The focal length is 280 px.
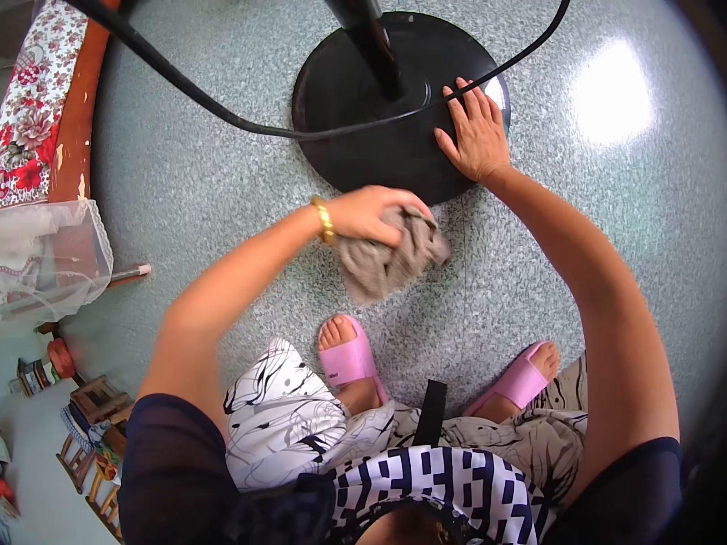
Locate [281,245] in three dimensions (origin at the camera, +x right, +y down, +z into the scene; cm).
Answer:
(-8.7, -2.9, 29.2)

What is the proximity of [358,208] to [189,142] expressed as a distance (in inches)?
20.99

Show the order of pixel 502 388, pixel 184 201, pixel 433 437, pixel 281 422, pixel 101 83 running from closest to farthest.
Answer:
pixel 281 422, pixel 433 437, pixel 502 388, pixel 184 201, pixel 101 83

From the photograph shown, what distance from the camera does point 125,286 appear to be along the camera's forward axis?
2.443 feet

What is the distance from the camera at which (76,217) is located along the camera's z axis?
412 millimetres

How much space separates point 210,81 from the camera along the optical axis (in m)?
0.480

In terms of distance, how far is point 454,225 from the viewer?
432mm

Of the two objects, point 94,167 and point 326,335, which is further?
point 94,167

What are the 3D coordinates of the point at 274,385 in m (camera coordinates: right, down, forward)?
(-0.088, 0.118, 0.261)

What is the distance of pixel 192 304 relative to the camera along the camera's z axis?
0.249m

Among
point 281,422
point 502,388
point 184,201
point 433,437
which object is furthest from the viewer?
point 184,201

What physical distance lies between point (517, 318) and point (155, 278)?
0.926 m

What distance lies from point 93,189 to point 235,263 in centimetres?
116.0

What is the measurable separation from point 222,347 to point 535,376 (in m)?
0.713

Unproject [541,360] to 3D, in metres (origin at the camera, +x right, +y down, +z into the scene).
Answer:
(0.323, 0.155, 0.409)

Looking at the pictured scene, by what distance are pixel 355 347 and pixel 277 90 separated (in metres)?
0.518

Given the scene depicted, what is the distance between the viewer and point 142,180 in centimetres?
61.5

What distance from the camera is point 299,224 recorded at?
0.298 meters

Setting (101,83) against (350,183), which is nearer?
(350,183)

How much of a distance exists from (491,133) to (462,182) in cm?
12.6

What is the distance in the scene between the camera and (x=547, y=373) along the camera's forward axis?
41.9 centimetres

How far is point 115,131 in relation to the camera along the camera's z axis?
25.18 inches

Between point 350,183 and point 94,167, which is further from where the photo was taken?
point 94,167
